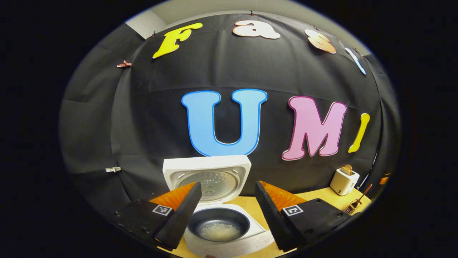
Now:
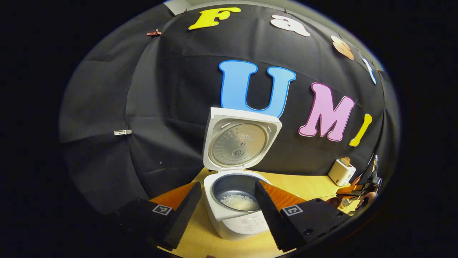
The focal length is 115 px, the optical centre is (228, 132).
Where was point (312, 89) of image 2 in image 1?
[290, 106]
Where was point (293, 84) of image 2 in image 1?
[265, 105]
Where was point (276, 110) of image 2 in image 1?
[250, 140]
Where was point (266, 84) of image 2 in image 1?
[233, 113]
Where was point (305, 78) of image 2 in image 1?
[279, 94]
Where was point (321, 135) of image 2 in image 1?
[311, 154]
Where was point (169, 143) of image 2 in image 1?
[156, 177]
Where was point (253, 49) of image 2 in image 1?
[214, 72]
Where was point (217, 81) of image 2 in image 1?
[183, 118]
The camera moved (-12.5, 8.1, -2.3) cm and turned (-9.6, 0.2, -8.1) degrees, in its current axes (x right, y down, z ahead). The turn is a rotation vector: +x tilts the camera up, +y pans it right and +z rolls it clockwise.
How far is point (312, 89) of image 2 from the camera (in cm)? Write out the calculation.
Match in image 1: (290, 106)
Lens distortion: too large to triangulate
Estimated depth ≈ 38.8 cm
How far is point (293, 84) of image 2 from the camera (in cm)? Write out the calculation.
Match in image 1: (265, 105)
Lens distortion: too large to triangulate
Estimated depth ≈ 40.3 cm
